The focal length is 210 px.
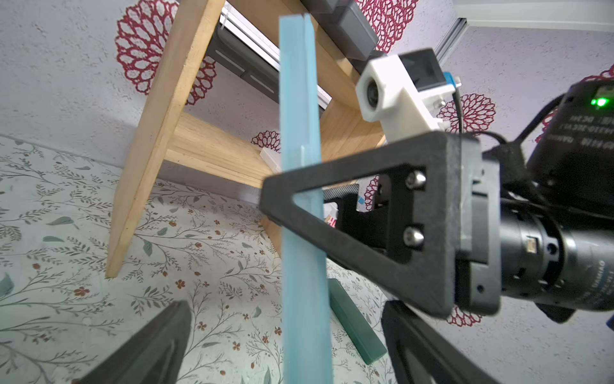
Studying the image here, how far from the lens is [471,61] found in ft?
2.592

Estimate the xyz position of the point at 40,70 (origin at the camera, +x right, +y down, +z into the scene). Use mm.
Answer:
(-500, -224, 425)

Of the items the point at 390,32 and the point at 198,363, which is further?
the point at 390,32

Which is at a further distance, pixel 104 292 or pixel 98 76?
pixel 98 76

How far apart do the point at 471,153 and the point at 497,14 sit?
1.036 meters

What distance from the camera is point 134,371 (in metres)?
0.062

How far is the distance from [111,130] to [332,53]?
54.6 centimetres

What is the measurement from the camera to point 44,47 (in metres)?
0.413

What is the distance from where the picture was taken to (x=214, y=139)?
416mm

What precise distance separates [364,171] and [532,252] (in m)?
0.098

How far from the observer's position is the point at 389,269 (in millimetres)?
90

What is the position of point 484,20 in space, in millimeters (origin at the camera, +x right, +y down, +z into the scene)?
(695, -570, 770)

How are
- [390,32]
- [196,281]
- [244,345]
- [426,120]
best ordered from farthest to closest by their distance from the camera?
1. [390,32]
2. [196,281]
3. [244,345]
4. [426,120]

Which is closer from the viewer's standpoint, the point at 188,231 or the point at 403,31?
the point at 188,231

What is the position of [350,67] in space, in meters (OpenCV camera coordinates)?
(0.088, -0.175, 0.325)

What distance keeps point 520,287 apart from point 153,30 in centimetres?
67.7

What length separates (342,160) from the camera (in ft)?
0.328

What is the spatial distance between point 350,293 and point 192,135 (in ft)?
1.901

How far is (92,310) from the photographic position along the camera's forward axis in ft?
0.889

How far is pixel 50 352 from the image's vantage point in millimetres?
224

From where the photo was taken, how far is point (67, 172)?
432 millimetres

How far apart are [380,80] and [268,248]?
1.668 ft

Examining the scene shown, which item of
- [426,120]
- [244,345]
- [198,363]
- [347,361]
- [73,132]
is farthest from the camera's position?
[73,132]
